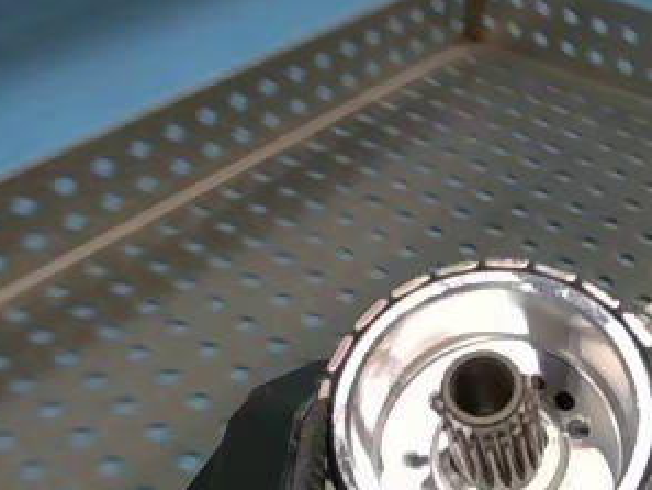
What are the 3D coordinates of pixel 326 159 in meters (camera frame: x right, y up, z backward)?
(0.001, 0.033, -0.344)

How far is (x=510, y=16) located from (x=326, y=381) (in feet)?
1.152

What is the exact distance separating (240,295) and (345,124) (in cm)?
11.0

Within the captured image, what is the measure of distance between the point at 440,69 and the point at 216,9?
135mm

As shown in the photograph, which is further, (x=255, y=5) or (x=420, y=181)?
(x=255, y=5)

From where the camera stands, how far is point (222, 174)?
0.341m

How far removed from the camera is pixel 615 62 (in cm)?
37.5

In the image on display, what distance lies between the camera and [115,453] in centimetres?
23.8

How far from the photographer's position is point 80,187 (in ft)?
0.993

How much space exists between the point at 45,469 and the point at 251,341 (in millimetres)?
69

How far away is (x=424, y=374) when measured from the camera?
0.090 m

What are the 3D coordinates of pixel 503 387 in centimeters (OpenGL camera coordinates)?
(1.8, -1.5, -8.6)

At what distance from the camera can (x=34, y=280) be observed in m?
0.298

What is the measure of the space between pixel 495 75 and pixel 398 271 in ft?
0.478

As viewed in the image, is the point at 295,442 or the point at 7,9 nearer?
the point at 295,442

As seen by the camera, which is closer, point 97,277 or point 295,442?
point 295,442

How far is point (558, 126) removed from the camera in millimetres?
357

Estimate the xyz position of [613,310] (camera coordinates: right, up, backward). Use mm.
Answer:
(29, -7, -85)

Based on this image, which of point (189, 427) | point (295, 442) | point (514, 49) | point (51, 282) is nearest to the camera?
point (295, 442)

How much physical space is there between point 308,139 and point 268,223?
0.055m

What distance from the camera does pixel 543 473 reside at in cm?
8.3

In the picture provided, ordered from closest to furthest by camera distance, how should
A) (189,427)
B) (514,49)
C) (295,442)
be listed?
(295,442)
(189,427)
(514,49)

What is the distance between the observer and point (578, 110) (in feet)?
1.201
